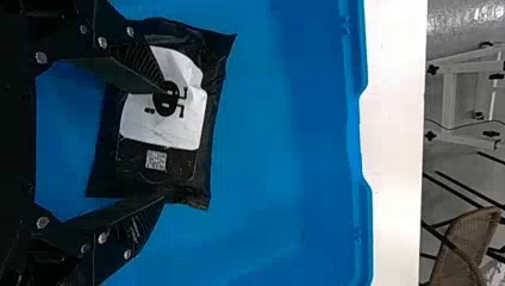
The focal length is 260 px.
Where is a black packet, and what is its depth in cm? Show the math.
Position in the image: (149, 159)
Opposite edges: (102, 103), (215, 121)
Size in the image = √((215 - 102)² + (121 - 103)²) = 114 px
Actual size ≈ 8.1 cm
Distance = focal length × actual size / size in the image = 260 × 8.1 / 114 = 18.5 cm
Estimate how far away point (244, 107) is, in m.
0.236
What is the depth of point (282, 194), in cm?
27.7
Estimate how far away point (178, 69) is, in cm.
17.7
